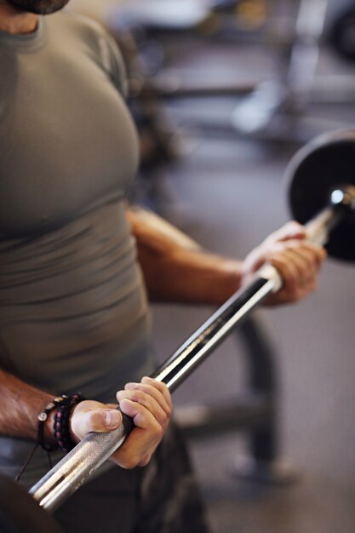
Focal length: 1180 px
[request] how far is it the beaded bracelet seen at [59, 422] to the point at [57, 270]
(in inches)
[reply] about 10.4 in
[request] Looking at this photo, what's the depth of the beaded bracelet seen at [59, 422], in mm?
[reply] about 1461 mm
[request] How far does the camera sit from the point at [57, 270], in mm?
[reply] about 1647 mm
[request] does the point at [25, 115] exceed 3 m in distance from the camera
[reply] no
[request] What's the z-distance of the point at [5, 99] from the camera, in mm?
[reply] about 1594 mm
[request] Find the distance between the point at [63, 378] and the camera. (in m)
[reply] about 1.693 m
